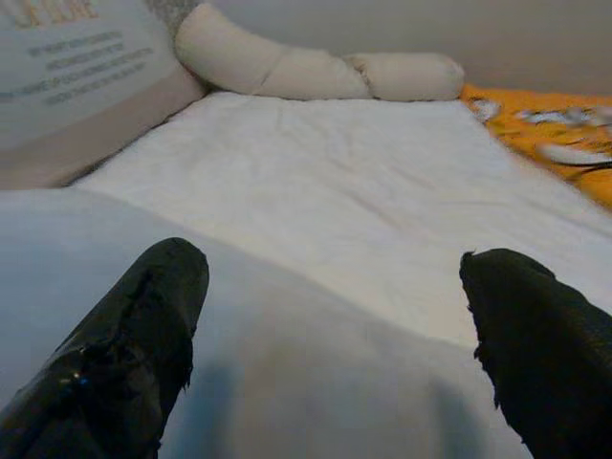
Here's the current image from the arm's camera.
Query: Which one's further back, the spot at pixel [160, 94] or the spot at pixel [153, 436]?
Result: The spot at pixel [160, 94], by depth.
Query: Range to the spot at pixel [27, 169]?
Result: 51 cm from the camera.
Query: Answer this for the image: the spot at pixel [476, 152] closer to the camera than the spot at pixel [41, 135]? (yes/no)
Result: no
